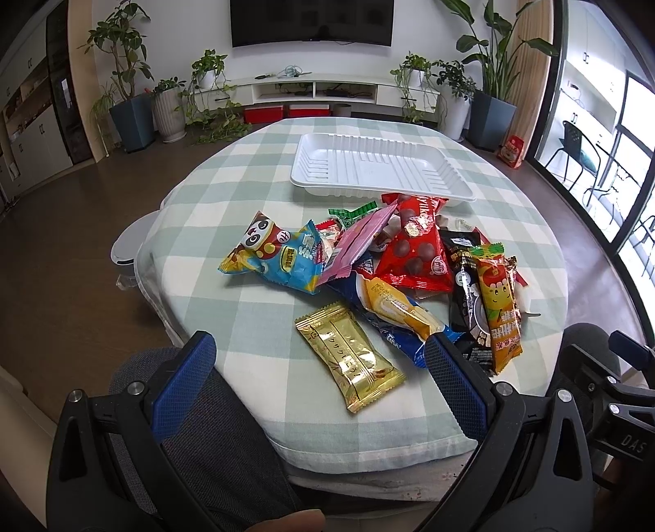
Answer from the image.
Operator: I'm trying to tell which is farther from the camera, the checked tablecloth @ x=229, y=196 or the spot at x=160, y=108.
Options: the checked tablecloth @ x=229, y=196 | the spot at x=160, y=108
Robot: the spot at x=160, y=108
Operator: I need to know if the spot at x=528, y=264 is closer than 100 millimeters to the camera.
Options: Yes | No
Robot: No
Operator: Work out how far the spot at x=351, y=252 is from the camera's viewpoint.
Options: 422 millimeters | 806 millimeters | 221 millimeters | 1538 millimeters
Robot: 221 millimeters
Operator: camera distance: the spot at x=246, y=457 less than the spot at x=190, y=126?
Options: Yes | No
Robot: Yes
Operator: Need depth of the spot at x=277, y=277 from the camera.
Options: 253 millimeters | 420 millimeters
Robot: 253 millimeters
